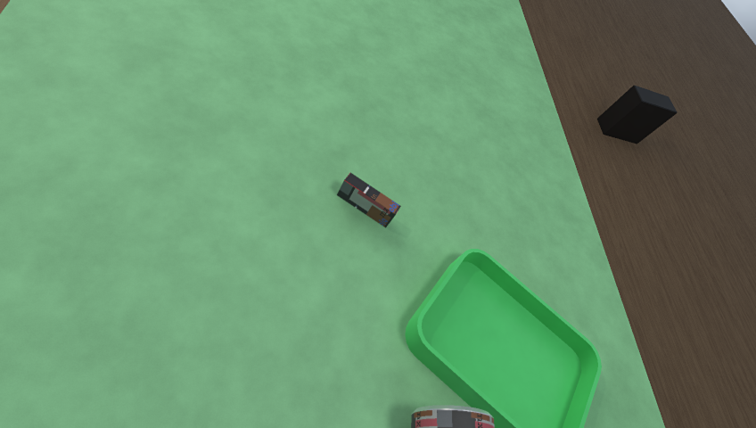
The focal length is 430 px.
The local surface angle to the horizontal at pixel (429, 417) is 60 deg.
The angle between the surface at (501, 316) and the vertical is 90 deg.
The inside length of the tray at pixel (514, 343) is 223 mm.
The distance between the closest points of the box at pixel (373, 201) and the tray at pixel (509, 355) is 102 mm.
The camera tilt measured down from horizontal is 52 deg.
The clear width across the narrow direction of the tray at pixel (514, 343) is 163 mm.
